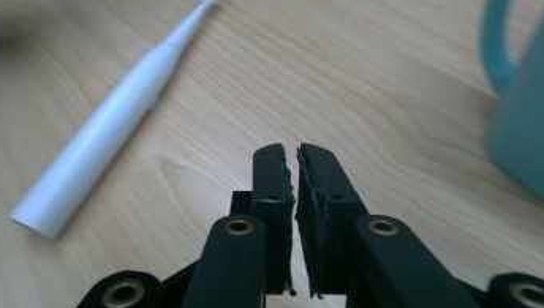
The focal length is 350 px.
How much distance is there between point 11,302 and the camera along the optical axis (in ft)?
0.545

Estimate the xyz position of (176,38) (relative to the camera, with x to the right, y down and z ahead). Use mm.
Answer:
(-70, -84, 246)

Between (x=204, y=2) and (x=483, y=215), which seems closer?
(x=483, y=215)

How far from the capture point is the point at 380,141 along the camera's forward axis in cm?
20.4

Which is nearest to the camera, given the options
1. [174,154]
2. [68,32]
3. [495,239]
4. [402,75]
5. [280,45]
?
[495,239]

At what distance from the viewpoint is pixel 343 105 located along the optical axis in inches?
8.73

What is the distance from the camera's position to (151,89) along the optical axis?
8.75 inches

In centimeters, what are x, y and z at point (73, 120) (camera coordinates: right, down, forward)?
(-13.7, -2.3, 23.2)

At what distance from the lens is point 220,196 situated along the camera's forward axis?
191 mm

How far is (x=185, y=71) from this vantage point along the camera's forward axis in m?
0.250

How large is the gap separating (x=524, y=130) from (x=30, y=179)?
27.1 cm

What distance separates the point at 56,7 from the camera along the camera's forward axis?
1.037ft

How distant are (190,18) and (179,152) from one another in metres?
0.116

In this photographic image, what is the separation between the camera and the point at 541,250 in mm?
163

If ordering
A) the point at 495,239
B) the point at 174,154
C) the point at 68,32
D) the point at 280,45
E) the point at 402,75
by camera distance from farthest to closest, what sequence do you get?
the point at 68,32
the point at 280,45
the point at 402,75
the point at 174,154
the point at 495,239

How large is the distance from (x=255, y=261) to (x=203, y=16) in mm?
271

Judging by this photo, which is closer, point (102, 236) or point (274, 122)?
point (102, 236)

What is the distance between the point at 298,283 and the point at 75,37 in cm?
27.2

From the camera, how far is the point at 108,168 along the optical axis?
0.207m

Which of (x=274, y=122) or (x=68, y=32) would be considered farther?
(x=68, y=32)

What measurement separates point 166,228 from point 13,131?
14.2 centimetres

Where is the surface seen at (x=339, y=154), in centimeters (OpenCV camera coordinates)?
(3.9, 0.0, 20.1)

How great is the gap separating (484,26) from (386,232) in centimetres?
15.5
